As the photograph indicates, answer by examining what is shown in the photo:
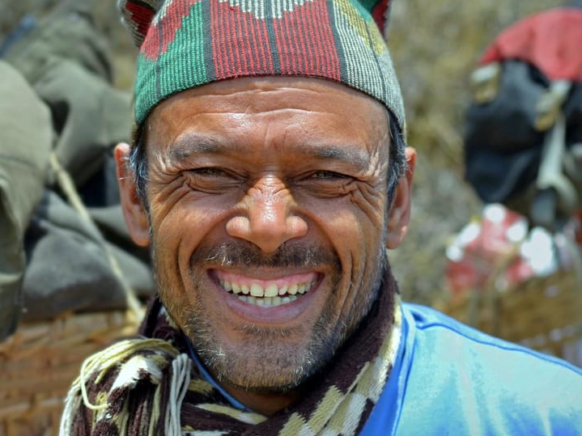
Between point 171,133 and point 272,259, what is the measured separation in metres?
0.31

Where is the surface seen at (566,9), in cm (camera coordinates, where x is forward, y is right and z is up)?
(332, 104, 79)

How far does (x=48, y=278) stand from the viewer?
213 centimetres

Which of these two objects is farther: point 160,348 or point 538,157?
point 538,157

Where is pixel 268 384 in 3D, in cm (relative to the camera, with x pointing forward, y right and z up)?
(159, -4, -30)

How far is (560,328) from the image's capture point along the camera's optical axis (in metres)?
3.24

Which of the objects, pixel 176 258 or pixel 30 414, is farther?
pixel 30 414

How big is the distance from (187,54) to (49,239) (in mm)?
804

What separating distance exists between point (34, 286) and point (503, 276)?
2052mm

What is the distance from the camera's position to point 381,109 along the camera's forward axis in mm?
1677

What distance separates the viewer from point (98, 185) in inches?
99.3

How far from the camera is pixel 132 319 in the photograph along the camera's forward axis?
2.37m

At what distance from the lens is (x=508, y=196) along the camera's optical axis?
3305 millimetres

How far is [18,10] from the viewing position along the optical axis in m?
6.16

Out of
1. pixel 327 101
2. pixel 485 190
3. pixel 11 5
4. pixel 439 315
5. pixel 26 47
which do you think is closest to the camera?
pixel 327 101

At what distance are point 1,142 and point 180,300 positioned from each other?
0.72m

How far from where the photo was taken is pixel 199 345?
1.64m

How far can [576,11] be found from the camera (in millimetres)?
3257

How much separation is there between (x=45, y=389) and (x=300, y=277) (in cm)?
96

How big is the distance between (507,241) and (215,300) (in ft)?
9.19

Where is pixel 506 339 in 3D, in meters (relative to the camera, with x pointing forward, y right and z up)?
(3.40, 0.83, -0.47)

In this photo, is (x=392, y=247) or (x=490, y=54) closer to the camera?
(x=392, y=247)

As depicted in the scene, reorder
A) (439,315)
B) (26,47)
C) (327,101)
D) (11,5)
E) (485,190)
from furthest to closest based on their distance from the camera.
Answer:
(11,5) > (485,190) > (26,47) > (439,315) > (327,101)
